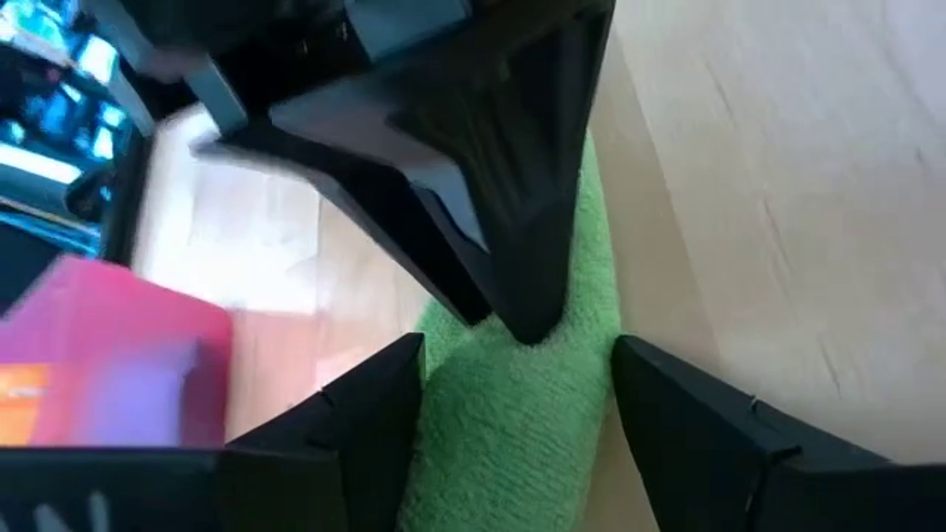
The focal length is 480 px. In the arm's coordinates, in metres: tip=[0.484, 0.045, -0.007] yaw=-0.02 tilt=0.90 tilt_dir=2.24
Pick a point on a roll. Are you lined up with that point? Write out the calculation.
Roll: at (516, 442)
Where the gripper would land if it went straight down: (521, 353)
Gap right in the image ~ 0.005 m
Gap up in the image ~ -0.019 m
Image right, in the arm's axes = (cos(yaw), sin(yaw)) = (cos(-0.02), sin(-0.02)) = (1.000, -0.020)
Image up, in the arm's axes = (-sin(yaw), cos(yaw)) = (0.020, 1.000)
Move = gap right * image right + gap up * image up = 0.005 * (1.000, -0.020) + (-0.019) * (0.020, 1.000) = (0.005, -0.019) m
Goal = tip + move = (0.484, 0.045) + (0.005, -0.019) = (0.489, 0.026) m
Length of the move = sqrt(0.005**2 + (-0.019)**2) = 0.01965 m
Lined up (within 0.02 m)? 0.01965 < 0.02, so yes
